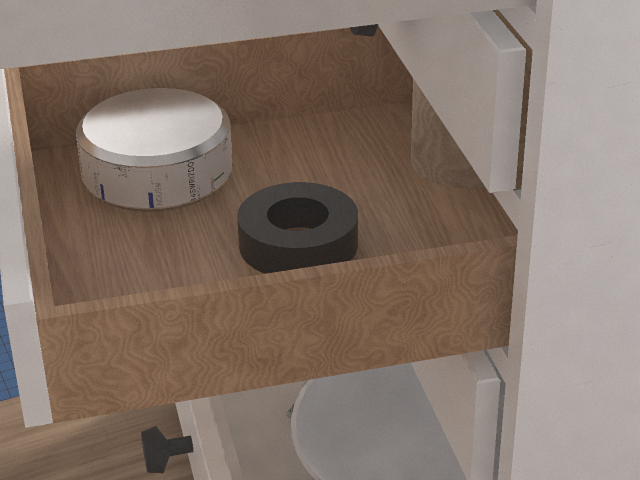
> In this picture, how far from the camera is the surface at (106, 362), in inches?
I'd estimate 23.6 inches.
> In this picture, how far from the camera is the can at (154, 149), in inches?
I'd estimate 28.9 inches.
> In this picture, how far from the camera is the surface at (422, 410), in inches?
I'd estimate 34.1 inches.
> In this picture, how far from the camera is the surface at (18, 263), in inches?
I'd estimate 23.3 inches.
